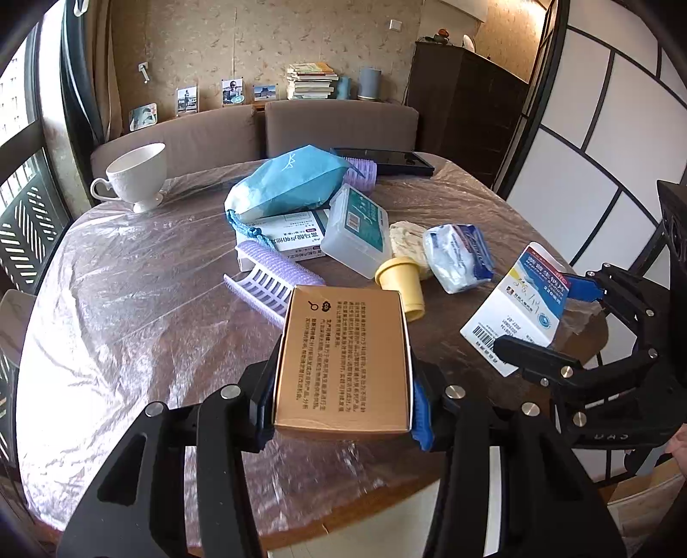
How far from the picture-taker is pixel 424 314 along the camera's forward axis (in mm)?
181

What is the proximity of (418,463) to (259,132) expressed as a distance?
1421 millimetres

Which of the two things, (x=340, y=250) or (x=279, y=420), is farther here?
(x=340, y=250)

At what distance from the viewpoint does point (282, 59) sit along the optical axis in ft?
3.543

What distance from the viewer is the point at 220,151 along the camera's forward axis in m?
1.093

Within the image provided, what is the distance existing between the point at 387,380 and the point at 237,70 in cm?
165.4

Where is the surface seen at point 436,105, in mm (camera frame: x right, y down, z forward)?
(590, -1104, 1300)

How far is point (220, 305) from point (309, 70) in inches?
59.15

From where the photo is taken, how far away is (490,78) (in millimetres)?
1084

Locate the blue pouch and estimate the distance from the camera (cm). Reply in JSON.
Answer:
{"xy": [292, 185], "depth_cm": 21.5}

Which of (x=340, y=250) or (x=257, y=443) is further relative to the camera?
(x=340, y=250)

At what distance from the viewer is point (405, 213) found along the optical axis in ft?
0.929

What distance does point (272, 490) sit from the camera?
0.105m

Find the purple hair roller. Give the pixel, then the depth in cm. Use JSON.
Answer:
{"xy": [275, 279], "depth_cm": 17.0}

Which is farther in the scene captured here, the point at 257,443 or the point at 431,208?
the point at 431,208

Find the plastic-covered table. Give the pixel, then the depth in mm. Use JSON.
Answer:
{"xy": [129, 301], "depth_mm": 170}

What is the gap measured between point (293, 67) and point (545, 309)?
5.339ft

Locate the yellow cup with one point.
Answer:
(404, 288)

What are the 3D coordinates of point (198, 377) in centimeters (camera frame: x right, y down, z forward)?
(-9.0, 5.9, 14.2)

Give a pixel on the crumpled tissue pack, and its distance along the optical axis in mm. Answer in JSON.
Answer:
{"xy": [457, 258], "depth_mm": 193}

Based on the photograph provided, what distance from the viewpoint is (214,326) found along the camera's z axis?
0.168 metres

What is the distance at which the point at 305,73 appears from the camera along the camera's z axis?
109.1 centimetres
